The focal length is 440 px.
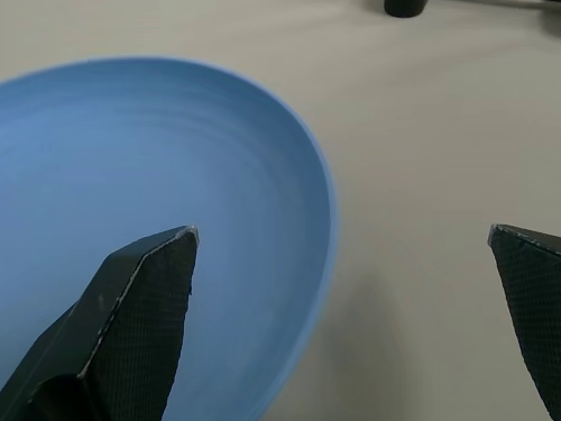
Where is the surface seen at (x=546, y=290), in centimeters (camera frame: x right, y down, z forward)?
(4.9, 1.5, 7.8)

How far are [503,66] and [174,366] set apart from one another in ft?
0.711

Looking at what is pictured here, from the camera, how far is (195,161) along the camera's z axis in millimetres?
179

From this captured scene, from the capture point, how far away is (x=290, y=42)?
25.1 cm

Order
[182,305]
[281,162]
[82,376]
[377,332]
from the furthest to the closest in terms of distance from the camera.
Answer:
[281,162] → [377,332] → [182,305] → [82,376]

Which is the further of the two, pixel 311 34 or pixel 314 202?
pixel 311 34

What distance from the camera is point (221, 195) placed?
0.539ft

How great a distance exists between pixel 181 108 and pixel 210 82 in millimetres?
18

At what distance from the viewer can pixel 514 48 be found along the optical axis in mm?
228

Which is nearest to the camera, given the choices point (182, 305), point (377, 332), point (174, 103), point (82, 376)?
point (82, 376)

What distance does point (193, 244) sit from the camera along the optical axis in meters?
0.101

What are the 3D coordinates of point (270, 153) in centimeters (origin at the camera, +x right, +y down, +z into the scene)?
(-0.3, -2.2, 17.1)

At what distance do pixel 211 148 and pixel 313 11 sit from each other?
0.142m

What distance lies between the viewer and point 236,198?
6.40 inches

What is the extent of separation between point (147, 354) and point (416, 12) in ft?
0.829

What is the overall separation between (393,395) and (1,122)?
20.2cm

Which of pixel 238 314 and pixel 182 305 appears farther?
pixel 238 314

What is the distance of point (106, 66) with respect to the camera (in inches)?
8.52

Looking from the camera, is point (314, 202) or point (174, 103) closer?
point (314, 202)

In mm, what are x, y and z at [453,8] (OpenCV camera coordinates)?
(106, -123, 261)

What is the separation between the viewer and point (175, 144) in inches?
7.41

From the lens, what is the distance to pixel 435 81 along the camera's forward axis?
0.711ft

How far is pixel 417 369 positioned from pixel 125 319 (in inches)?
3.40
